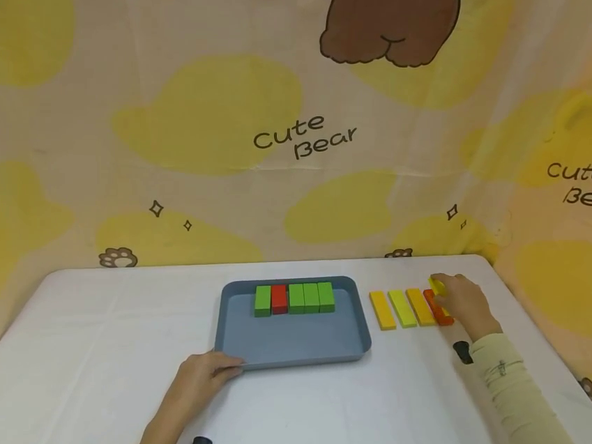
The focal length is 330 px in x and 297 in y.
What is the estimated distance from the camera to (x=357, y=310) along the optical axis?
0.651 metres

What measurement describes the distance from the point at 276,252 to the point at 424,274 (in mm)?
350

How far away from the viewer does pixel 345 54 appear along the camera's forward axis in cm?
49.0

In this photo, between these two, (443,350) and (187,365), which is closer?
(187,365)

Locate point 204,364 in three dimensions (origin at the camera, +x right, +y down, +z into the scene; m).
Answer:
(-0.131, 0.230, 0.502)

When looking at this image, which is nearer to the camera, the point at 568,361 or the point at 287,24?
the point at 287,24

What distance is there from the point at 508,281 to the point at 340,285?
1.301 feet

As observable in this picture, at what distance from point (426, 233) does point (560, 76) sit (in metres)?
0.417

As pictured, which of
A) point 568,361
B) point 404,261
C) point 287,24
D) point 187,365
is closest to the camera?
point 287,24

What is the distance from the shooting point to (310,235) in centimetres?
73.8

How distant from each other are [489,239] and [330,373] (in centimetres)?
54.5

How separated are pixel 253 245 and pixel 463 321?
44.6 centimetres

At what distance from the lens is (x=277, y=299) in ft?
2.191

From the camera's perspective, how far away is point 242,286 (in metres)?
0.685

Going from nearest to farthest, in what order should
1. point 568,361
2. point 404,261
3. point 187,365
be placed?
1. point 187,365
2. point 568,361
3. point 404,261

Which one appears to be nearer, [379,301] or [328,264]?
[379,301]

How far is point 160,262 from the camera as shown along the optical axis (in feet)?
2.497

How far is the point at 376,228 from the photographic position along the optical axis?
28.91 inches

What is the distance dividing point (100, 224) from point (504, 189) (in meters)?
0.852

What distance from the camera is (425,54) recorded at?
0.490 metres

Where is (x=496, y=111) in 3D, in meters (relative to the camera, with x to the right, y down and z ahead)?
(0.386, -0.235, 0.596)

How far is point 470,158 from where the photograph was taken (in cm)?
66.0

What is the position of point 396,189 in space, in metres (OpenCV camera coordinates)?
(0.211, -0.075, 0.670)
